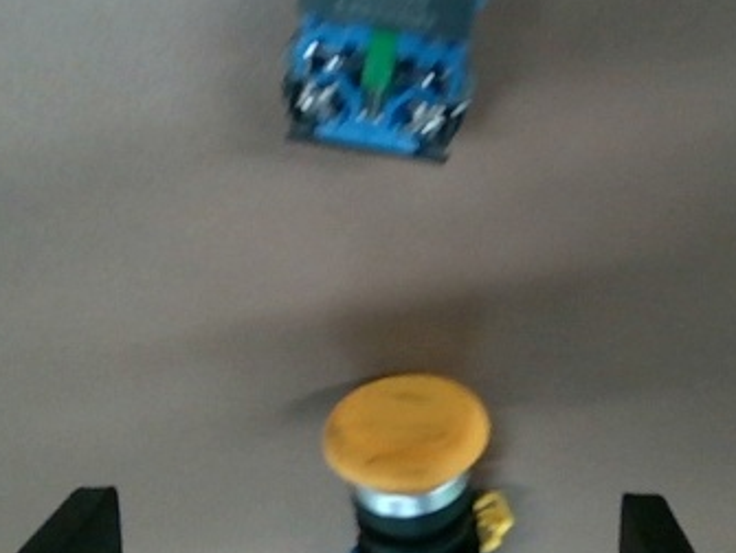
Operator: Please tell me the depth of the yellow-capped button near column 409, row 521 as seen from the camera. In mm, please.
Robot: 200 mm
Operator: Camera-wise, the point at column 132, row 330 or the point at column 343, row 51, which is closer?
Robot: the point at column 343, row 51
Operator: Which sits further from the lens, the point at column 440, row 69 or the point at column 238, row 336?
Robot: the point at column 238, row 336
